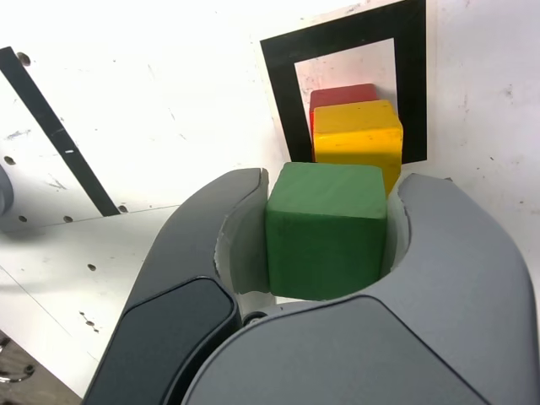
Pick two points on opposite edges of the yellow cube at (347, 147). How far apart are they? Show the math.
Actual size: about 3.9 cm
Edges: (314, 147), (402, 147)
Size in the image = 402 - 314 = 88 px
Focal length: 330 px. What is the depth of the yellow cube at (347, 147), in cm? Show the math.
Distance = focal length * actual size / size in the image = 330 * 3.9 / 88 = 14.6 cm
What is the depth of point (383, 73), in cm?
20.9
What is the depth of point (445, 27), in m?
0.19
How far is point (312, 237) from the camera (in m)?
0.11
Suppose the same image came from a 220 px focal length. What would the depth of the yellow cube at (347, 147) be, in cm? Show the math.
Distance = focal length * actual size / size in the image = 220 * 3.9 / 88 = 9.8 cm
